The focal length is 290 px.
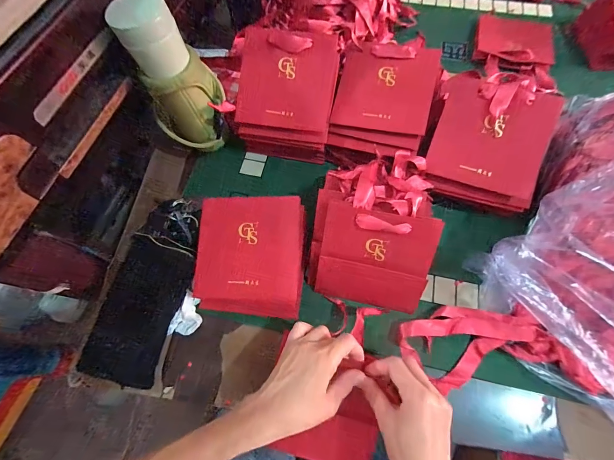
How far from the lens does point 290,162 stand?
507 mm

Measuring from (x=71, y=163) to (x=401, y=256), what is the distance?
0.420 metres

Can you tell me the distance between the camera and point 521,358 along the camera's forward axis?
1.187 feet

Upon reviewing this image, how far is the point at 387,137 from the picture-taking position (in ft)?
1.433

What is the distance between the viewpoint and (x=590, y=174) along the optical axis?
363mm

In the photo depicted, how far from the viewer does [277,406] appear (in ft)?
0.914

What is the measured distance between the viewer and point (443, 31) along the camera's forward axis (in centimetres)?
61.2

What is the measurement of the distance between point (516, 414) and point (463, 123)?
382 mm

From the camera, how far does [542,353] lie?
0.358 m

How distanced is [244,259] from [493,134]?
37.8cm

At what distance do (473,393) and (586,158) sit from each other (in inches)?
13.91

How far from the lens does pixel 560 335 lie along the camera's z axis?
0.310 m

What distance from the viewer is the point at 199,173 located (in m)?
0.497

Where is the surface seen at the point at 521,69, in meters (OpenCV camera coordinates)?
(0.404, -0.303, 0.546)

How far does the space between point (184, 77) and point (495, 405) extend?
594mm

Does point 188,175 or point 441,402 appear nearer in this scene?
point 441,402

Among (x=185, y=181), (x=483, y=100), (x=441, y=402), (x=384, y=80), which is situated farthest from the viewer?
(x=185, y=181)

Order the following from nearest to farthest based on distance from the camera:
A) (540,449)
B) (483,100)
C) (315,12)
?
(540,449), (483,100), (315,12)

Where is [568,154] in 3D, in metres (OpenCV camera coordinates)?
(0.375, -0.108, 0.413)

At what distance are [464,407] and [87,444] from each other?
1.026 m

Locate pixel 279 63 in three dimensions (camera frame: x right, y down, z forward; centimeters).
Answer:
(-4.0, -24.7, 42.8)

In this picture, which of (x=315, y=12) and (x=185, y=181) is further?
(x=315, y=12)

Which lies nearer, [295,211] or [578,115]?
[295,211]
